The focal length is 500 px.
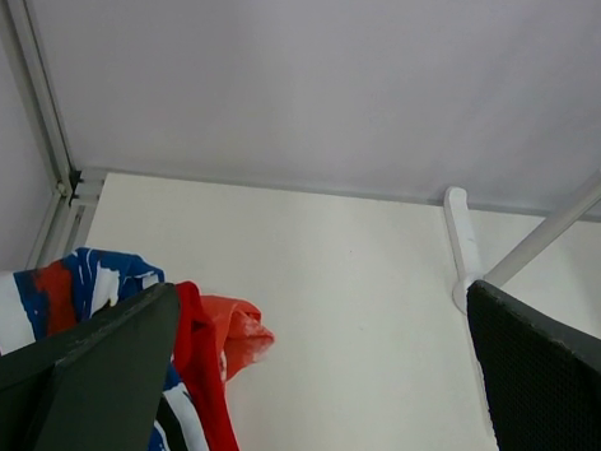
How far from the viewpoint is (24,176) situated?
61.9 centimetres

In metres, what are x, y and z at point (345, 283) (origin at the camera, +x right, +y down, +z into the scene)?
(0.060, 0.076, 0.653)

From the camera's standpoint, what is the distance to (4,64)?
1.768 ft

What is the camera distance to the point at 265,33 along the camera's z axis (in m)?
0.566

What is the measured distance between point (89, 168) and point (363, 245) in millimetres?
405

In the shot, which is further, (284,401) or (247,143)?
(247,143)

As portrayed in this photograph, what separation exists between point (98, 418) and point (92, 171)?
67.8 centimetres

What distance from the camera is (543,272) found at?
717mm

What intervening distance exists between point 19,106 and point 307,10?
0.351 meters

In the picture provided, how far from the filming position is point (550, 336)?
3.78 inches

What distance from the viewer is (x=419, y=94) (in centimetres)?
63.5

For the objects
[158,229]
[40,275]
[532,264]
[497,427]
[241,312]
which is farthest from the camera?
[532,264]

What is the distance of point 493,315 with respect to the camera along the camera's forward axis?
0.409 ft

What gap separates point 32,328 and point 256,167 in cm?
43.5

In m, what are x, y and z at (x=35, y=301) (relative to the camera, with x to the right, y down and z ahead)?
(-0.183, 0.052, 0.346)

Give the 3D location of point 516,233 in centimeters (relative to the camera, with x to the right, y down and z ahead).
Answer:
(33.4, 1.3, 75.8)

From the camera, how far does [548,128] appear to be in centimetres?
68.4

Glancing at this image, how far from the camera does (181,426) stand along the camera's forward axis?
0.349m

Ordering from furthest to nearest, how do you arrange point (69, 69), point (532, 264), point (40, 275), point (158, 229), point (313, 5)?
point (532, 264)
point (158, 229)
point (69, 69)
point (313, 5)
point (40, 275)

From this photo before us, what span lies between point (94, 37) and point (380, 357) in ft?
1.624

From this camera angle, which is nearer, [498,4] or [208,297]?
[208,297]

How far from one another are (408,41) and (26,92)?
0.450 meters
